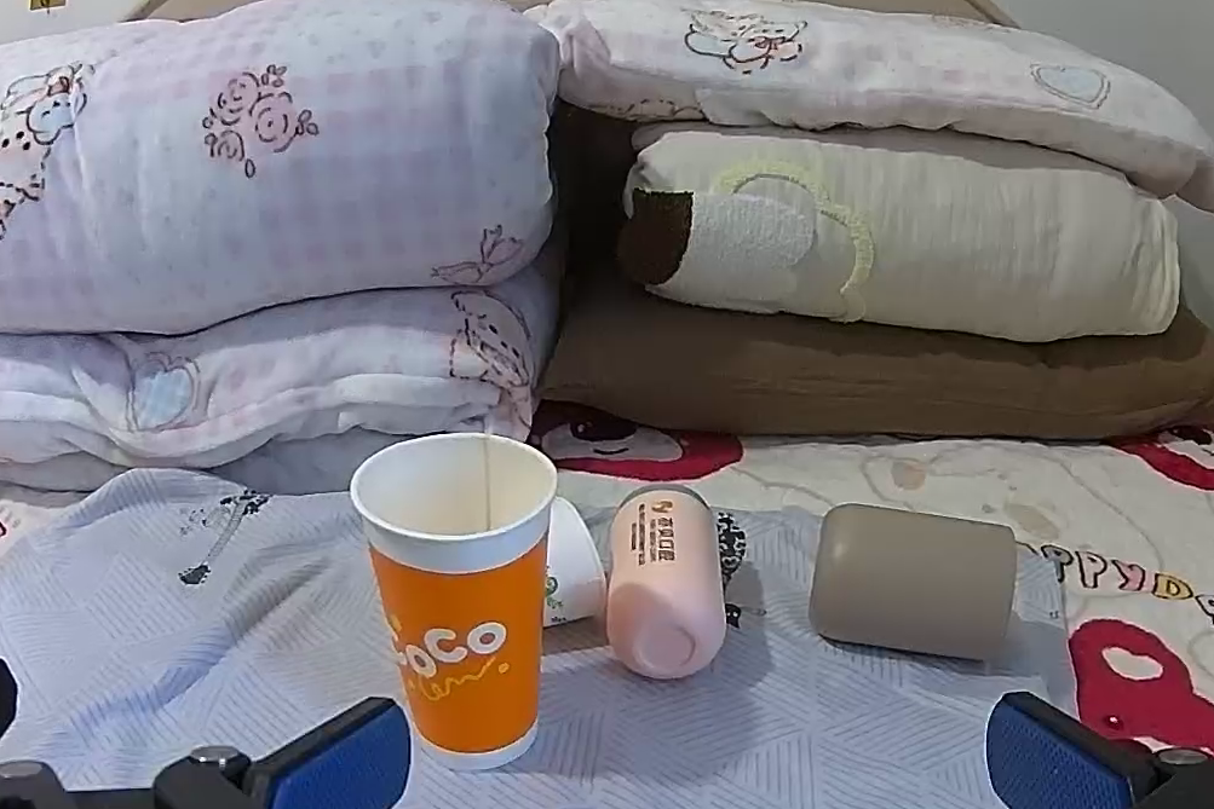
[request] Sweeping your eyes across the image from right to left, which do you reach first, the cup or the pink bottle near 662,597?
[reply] the pink bottle
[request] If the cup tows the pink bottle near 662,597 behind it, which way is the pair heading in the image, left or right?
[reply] left
